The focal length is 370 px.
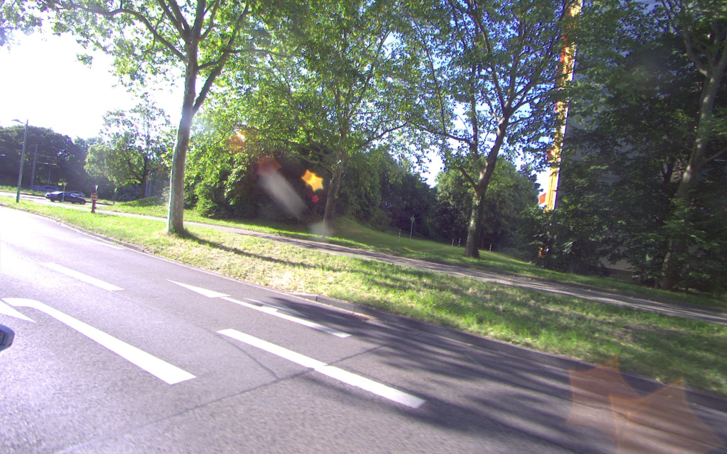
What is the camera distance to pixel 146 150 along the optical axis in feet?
138

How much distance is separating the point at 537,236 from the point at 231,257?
14012 millimetres

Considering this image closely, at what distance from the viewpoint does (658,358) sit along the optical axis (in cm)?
601

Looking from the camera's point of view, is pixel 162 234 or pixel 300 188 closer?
pixel 162 234

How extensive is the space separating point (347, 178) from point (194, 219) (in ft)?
38.6

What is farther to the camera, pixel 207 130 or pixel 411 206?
pixel 411 206

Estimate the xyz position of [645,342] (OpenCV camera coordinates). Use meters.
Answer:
(5.15, 1.87, 6.86)

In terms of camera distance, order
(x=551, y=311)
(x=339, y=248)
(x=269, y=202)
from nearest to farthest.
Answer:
(x=551, y=311), (x=339, y=248), (x=269, y=202)

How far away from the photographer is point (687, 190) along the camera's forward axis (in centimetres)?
1444

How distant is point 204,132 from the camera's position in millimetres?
21362

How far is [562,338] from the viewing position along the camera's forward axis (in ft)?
21.4

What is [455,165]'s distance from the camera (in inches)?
675

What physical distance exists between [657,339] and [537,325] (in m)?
2.14

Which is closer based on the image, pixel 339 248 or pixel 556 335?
pixel 556 335

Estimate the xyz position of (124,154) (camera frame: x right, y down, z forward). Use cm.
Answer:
(-2731, -902, 4229)

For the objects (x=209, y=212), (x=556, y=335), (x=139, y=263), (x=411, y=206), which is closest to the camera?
(x=556, y=335)

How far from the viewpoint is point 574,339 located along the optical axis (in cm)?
654

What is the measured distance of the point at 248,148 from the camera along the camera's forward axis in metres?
22.0

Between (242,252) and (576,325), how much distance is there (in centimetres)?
1059

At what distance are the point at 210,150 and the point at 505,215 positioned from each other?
3707 centimetres

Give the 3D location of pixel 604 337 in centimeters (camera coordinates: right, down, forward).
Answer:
(437, 176, 683)

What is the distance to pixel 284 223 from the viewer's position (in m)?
27.4

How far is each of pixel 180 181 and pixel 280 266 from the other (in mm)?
6392
